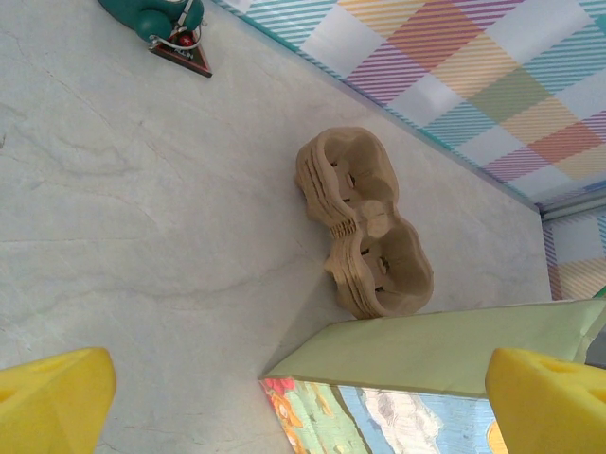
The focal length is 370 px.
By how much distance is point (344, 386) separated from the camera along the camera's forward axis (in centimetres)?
26.6

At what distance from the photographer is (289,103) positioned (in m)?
0.486

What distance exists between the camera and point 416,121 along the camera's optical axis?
0.644 metres

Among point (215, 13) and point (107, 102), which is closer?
point (107, 102)

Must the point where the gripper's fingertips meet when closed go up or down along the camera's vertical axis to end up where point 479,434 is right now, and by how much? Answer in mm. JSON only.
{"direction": "down", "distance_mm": 71}

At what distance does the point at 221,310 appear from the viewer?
1.185ft

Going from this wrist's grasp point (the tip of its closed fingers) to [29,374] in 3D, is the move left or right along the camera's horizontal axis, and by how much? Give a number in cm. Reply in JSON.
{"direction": "left", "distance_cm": 5.6}

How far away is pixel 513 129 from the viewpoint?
2.086ft

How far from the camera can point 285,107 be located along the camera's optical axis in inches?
18.92

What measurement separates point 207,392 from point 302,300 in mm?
137

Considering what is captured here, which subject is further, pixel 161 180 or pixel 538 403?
pixel 161 180

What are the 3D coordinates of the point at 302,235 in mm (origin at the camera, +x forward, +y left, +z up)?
(439, -6, -8)

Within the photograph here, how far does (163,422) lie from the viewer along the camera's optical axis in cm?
30.8

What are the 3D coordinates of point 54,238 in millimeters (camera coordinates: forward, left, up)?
(301, 199, -9)

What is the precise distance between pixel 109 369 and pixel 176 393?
0.853ft

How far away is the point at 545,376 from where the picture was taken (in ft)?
0.240

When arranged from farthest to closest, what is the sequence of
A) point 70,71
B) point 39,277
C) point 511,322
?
point 70,71, point 39,277, point 511,322

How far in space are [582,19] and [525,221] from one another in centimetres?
41.0

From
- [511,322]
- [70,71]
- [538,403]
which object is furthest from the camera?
[70,71]

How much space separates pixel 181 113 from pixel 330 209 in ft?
0.621

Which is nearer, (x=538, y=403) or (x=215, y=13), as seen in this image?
(x=538, y=403)

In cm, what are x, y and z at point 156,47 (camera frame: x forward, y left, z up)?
(39.0, 14.9, 19.1)

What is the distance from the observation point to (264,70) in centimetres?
47.8

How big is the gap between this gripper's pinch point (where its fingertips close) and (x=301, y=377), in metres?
0.238

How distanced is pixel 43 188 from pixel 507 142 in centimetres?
70.3

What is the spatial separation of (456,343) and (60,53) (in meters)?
0.418

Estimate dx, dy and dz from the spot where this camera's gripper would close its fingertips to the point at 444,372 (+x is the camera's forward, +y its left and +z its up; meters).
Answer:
(0.128, -0.087, -0.051)
